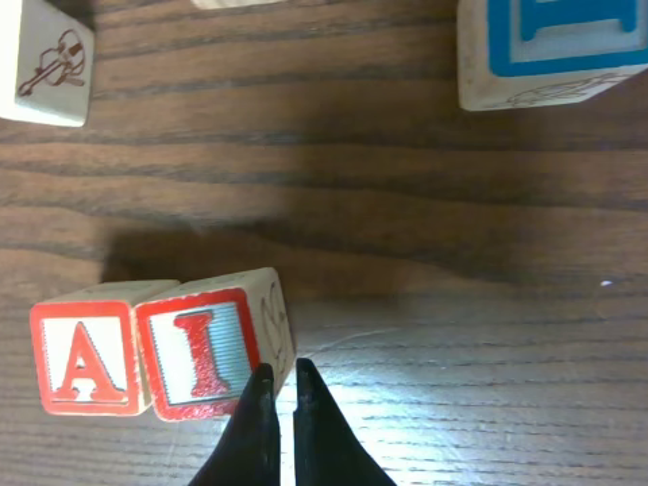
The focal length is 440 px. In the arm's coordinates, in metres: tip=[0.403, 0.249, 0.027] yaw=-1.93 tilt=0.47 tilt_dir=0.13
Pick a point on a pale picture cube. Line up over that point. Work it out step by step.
Pale picture cube: pixel (4, 47)
Going straight down, the gripper lands at: (298, 359)
Gap right in the picture: about -0.068 m
Gap up in the picture: about 0.082 m
Picture right, in the arm's axes = (cos(yaw), sin(yaw)) = (cos(-1.93), sin(-1.93)) = (-0.352, -0.936)
Picture up, in the arm's axes = (-sin(yaw), cos(yaw)) = (0.936, -0.352)
Move = gap right * picture right + gap up * picture up = -0.068 * (-0.352, -0.936) + 0.082 * (0.936, -0.352) = (0.101, 0.035) m
New position = tip + move = (0.403, 0.249) + (0.101, 0.035) = (0.504, 0.284) m
Length of the move = sqrt(0.101^2 + 0.035^2) = 0.107 m
Lined up before the move (within 0.02 m)? 0.107 >= 0.02, so no
